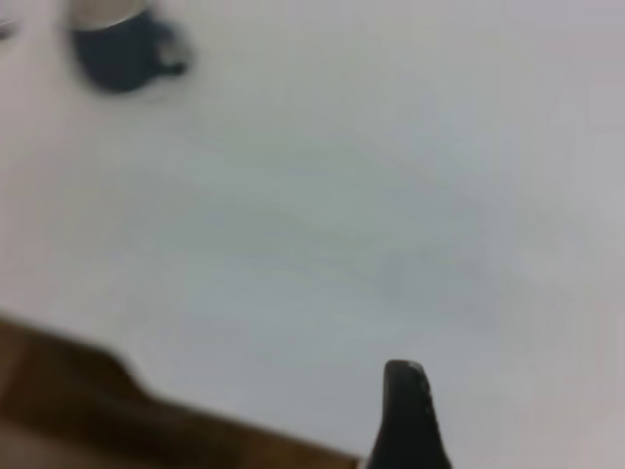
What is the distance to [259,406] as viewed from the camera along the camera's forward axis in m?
0.48

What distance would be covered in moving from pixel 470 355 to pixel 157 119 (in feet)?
1.22

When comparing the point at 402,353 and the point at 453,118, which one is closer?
the point at 402,353

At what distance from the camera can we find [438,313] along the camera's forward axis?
1.713ft

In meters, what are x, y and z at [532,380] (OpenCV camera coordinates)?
(0.189, 0.118, 0.501)

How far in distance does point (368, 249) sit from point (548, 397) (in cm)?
19.4

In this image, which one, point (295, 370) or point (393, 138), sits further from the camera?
point (393, 138)

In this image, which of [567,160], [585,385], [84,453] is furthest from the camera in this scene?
[567,160]

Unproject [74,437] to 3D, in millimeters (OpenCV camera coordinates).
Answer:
(-181, 154, 467)

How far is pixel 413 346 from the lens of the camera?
507mm

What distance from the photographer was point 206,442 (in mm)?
469

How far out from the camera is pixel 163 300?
0.51m

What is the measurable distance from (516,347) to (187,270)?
29.2 cm

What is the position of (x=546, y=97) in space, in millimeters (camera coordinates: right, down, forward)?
(252, -150, 632)

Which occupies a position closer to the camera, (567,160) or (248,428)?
(248,428)

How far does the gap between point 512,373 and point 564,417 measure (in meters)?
0.05

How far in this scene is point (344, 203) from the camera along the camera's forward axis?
1.852ft

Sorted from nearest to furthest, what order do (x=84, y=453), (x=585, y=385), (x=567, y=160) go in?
(x=84, y=453), (x=585, y=385), (x=567, y=160)

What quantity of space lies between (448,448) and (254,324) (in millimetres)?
185

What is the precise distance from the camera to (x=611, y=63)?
65.7cm

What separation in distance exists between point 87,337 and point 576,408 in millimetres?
407

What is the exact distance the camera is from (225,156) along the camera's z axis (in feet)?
1.90

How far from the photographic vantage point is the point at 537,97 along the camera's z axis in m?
0.63
